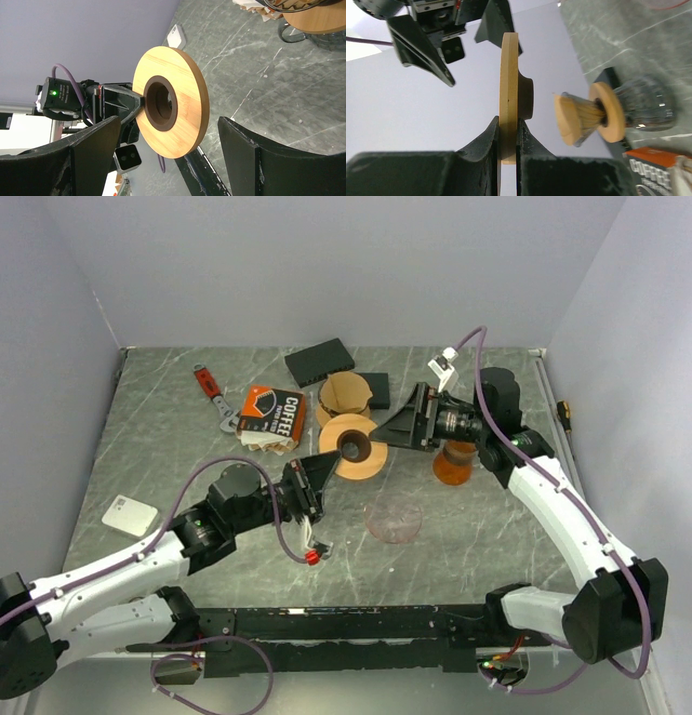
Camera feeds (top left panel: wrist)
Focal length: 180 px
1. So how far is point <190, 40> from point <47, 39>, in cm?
51.6 centimeters
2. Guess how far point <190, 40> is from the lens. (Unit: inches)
24.3 inches
